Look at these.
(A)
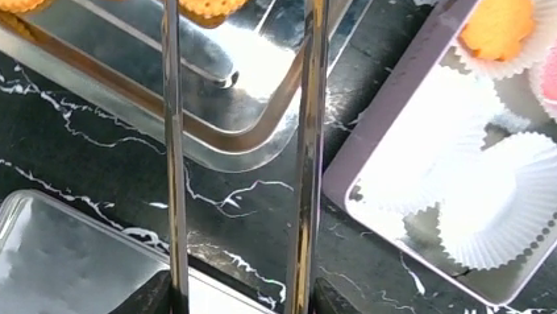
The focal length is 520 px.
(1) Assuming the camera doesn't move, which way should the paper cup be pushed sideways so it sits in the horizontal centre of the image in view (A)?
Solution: Left
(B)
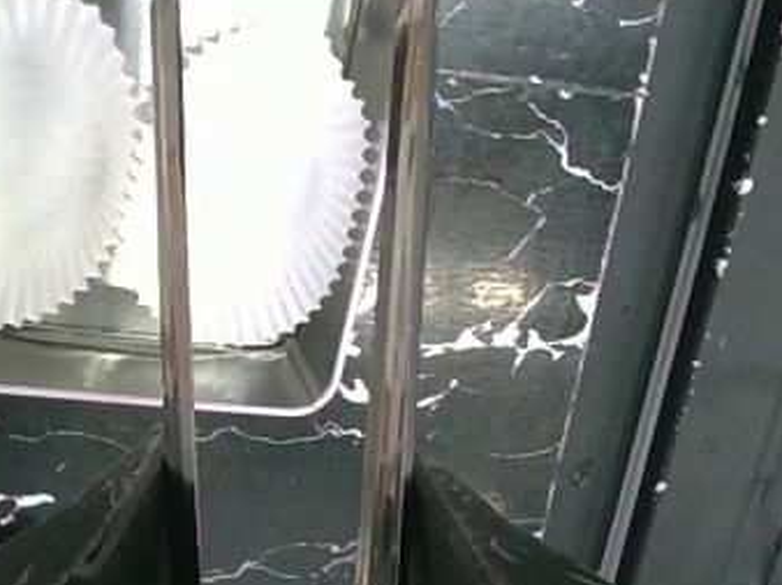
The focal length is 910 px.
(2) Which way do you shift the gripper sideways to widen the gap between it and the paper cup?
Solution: Right
